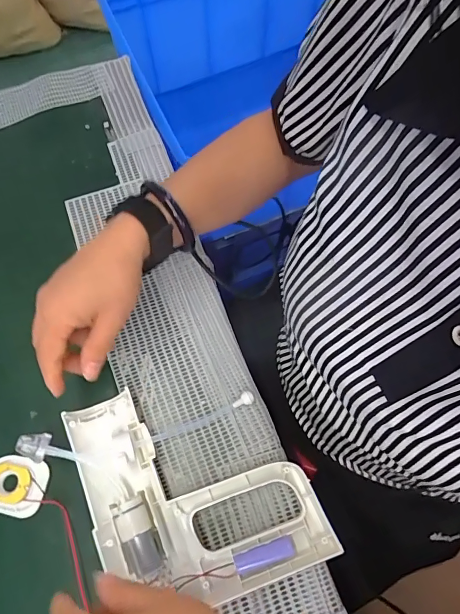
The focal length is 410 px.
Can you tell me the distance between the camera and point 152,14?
731mm

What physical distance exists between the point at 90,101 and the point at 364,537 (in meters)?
0.64

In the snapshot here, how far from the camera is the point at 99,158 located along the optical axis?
20.03 inches

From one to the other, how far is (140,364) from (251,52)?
0.75 m

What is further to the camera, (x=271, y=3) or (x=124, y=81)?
(x=271, y=3)

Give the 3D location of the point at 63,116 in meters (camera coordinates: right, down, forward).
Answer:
(-0.214, -0.243, 0.525)

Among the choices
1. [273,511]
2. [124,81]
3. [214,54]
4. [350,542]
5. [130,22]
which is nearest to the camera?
[273,511]

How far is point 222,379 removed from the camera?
1.329 ft

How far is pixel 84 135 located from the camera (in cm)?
52.0

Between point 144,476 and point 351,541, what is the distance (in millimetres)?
274

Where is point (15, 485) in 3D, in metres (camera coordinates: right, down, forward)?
(-0.200, 0.167, 0.373)

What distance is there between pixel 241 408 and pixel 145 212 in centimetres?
20.0

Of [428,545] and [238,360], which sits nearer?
[238,360]

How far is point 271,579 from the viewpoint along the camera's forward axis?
322 millimetres

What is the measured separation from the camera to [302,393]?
0.44 meters

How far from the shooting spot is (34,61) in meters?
1.59

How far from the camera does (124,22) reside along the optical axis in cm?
72.0

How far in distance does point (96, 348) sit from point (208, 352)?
0.410 ft

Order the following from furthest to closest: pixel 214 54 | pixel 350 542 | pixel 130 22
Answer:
pixel 214 54, pixel 130 22, pixel 350 542

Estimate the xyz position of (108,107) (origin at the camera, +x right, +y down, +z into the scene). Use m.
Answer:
(-0.156, -0.254, 0.525)

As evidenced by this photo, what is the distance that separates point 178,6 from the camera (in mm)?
739

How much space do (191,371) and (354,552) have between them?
298 millimetres
